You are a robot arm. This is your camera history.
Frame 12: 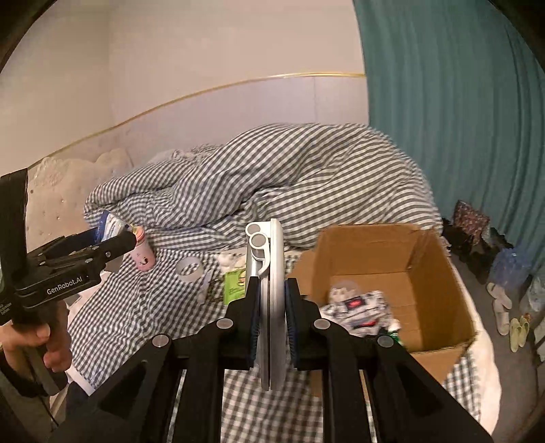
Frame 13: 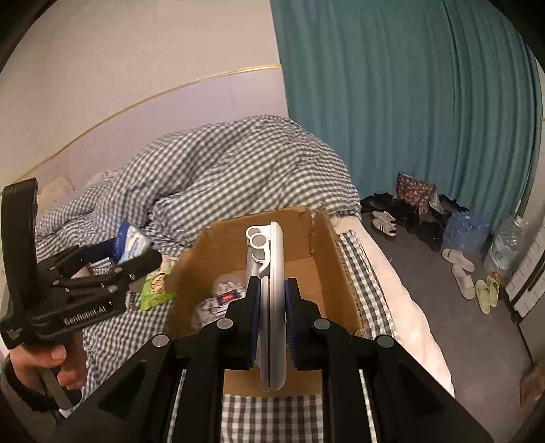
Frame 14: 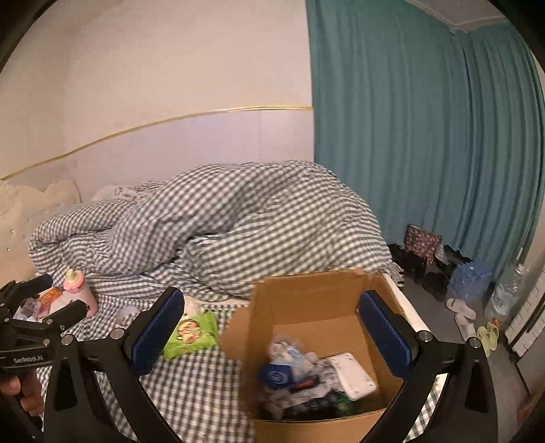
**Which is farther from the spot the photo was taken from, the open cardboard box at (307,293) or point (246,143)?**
point (246,143)

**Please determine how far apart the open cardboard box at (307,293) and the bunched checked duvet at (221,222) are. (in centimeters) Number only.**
26.5

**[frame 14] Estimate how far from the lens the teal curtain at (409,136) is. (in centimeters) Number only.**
125.6

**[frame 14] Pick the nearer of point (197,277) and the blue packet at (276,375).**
blue packet at (276,375)

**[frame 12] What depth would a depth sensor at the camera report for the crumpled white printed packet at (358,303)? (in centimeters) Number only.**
30.9

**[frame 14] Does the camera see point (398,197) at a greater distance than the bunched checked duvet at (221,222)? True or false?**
true

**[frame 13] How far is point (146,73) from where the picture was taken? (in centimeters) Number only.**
91.0

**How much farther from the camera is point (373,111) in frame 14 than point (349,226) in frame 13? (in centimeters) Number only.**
62.5

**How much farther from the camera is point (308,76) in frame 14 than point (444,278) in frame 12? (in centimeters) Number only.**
76.8

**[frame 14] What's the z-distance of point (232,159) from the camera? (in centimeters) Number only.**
125.5

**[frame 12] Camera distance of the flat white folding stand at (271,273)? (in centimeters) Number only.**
11.5

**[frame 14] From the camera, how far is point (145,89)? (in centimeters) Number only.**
99.4

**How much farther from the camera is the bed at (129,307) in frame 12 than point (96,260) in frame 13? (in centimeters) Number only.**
31.2

